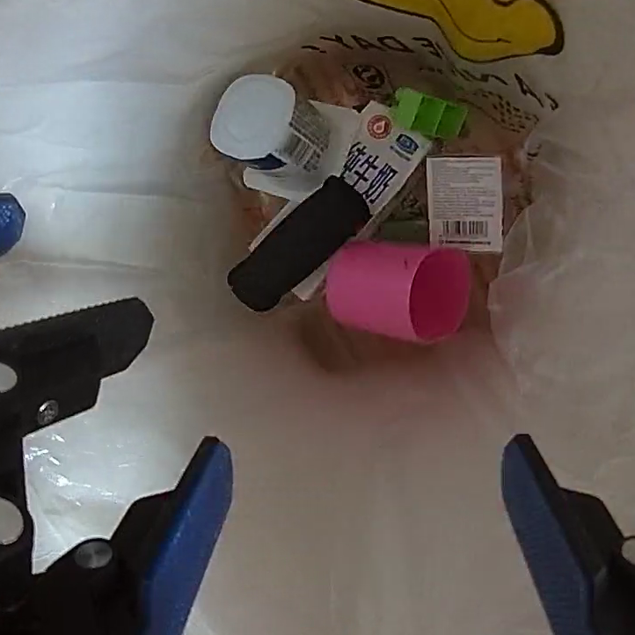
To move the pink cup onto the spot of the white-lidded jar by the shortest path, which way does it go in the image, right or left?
left
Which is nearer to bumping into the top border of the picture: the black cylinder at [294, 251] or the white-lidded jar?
the white-lidded jar
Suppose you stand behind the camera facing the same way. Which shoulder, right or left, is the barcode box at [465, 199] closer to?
right
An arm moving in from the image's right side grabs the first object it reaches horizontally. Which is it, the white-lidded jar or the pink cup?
the pink cup
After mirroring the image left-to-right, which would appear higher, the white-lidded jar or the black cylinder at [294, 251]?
the white-lidded jar
